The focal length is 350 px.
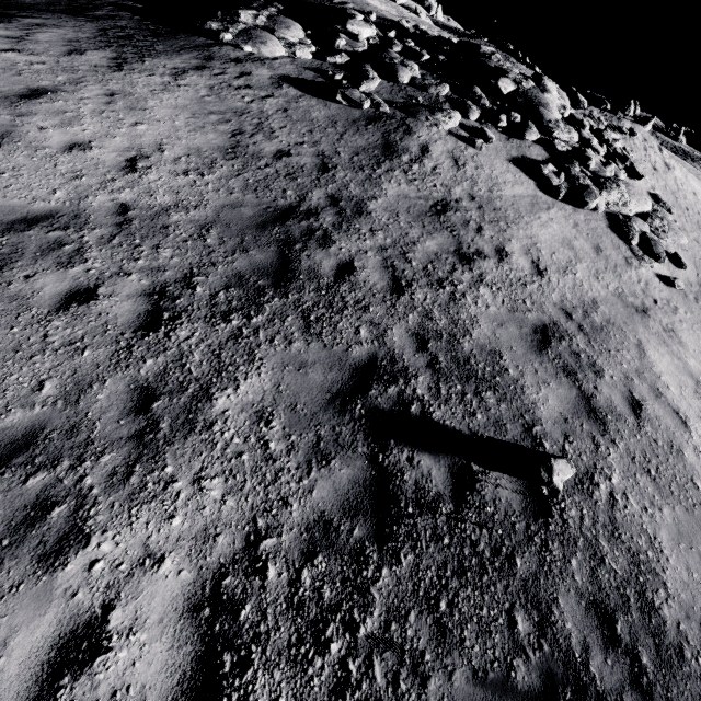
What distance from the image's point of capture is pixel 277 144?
8.83 metres

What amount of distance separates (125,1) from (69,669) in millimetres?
18884

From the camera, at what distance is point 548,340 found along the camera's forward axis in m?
6.96

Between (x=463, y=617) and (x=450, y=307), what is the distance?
15.8 ft

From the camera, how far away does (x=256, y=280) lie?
5.99 metres

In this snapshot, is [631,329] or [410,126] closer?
[631,329]

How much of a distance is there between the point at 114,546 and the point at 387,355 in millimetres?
4043

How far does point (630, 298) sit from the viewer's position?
30.6ft

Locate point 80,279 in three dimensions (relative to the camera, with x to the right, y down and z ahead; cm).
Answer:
(-392, -103, 509)

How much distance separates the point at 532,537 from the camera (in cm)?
432

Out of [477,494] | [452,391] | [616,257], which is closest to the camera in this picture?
[477,494]

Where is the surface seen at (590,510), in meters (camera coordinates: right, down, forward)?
(3.22, 2.15, 4.69)

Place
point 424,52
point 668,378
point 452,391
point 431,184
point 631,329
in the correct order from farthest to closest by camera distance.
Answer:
point 424,52
point 431,184
point 631,329
point 668,378
point 452,391

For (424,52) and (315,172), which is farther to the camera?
(424,52)

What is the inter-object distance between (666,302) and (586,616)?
9725 mm

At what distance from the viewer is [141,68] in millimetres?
9148

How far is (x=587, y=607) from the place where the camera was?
395cm

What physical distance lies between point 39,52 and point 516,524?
13.8 metres

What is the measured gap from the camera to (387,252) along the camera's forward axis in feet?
23.8

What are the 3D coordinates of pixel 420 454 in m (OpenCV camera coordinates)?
(0.93, 1.39, 4.70)

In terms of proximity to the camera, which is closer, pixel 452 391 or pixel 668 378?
pixel 452 391

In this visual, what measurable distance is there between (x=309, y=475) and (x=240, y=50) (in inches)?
535

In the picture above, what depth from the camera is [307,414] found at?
4672mm
